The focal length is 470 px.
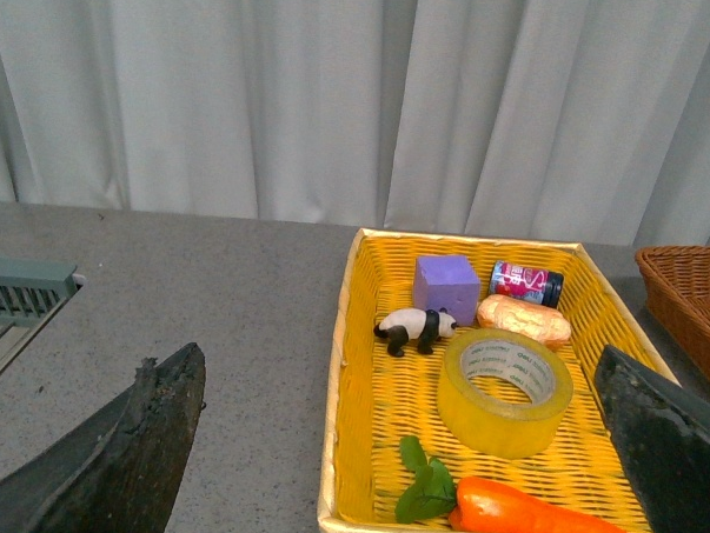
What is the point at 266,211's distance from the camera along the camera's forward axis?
29.05 inches

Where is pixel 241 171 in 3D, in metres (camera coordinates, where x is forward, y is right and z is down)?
(0.693, -0.167, -0.140)

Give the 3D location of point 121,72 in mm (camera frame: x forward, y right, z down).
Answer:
(632, -315, -262)

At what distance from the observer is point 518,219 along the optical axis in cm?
72.0

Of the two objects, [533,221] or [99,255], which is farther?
[533,221]

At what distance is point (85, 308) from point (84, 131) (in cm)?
29.5

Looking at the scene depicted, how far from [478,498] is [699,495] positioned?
11.05 inches

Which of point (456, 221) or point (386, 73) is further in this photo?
point (456, 221)

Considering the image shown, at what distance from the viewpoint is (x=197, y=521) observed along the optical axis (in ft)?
1.11

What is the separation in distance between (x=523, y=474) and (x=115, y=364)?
39.4 cm

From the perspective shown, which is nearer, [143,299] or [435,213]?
[143,299]

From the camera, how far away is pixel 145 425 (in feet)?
0.24

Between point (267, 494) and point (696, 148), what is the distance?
2.378 feet

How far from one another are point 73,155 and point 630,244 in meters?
0.86

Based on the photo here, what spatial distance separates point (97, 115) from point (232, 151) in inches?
8.03

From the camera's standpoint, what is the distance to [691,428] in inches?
2.89

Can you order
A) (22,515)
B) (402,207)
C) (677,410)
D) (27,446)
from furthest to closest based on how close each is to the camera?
(402,207) → (27,446) → (677,410) → (22,515)

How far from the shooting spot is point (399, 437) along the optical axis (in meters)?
0.40

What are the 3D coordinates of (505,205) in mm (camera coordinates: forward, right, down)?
(702, 225, -91)

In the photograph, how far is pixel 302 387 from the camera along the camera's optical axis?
450mm

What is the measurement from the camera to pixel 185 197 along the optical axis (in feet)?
2.37

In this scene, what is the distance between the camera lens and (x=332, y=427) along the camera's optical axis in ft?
1.07

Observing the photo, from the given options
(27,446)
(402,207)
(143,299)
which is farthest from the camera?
(402,207)
